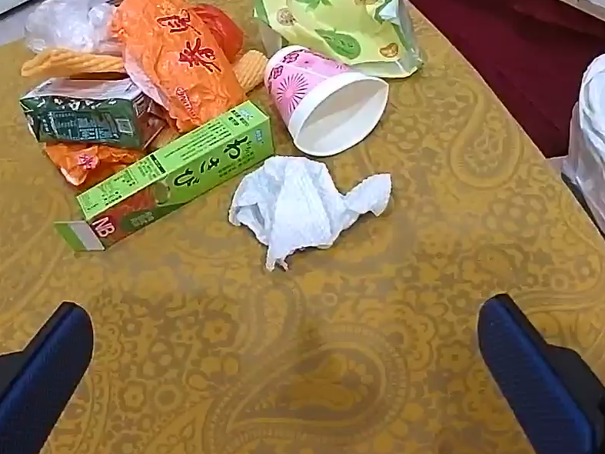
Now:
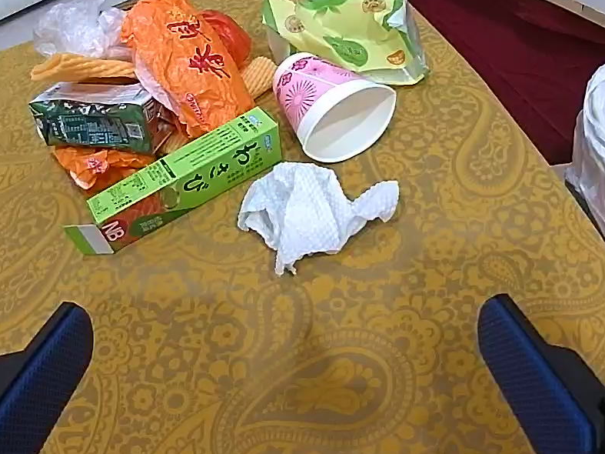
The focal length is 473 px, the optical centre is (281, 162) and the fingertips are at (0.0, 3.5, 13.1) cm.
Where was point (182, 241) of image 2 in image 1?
[174, 235]
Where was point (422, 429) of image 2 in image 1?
[416, 426]
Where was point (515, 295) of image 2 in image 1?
[512, 290]
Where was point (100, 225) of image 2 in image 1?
[90, 221]
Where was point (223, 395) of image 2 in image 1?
[215, 392]
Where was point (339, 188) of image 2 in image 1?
[331, 181]
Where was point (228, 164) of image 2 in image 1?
[219, 158]
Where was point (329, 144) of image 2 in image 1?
[321, 137]
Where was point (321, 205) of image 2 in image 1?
[313, 199]
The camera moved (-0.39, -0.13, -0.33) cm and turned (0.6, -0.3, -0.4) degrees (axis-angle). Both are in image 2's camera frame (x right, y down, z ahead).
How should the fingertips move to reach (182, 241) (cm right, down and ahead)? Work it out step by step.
In image 1: (174, 235)
Lens distortion: small
Corrected for the turn = (174, 235) rotated by (-0.6, 0.3, 0.4) degrees = (176, 239)
Shift in x = 176 - 182 = -6 px, too small to triangulate
Depth by eye ≈ 32.6 cm
Right of the camera ≈ -7.0 cm
Down from the camera ≈ 5.6 cm
Offset = (right, down, depth) - fingertips = (-7.0, 5.6, 32.6) - (0.0, 3.5, 13.1) = (-7.0, 2.1, 19.5) cm
Between the fingers? no
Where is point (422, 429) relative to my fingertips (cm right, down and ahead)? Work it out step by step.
In image 1: (416, 426)
Lens distortion: too large to triangulate
Depth by eye ≈ 21.1 cm
Right of the camera ≈ 7.4 cm
Down from the camera ≈ 14.0 cm
Offset = (right, down, depth) - fingertips = (7.4, 14.0, 21.1) - (0.0, 3.5, 13.1) = (7.4, 10.5, 8.0) cm
Between the fingers? no
